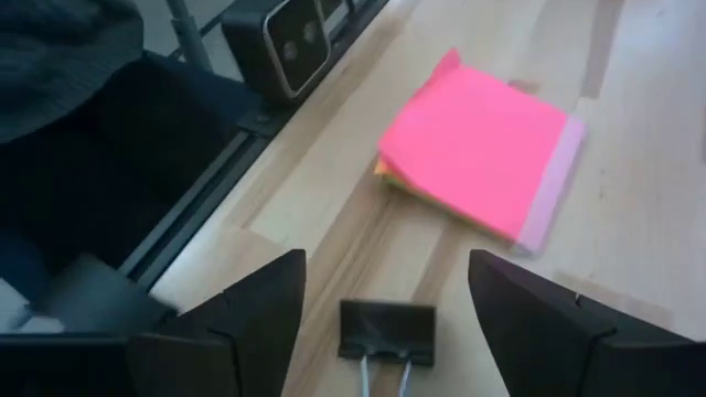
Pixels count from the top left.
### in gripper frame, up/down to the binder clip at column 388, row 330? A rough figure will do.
To bring the jaws onto the binder clip at column 388, row 330 vertically in the wrist view, the gripper should travel 3 centimeters down.

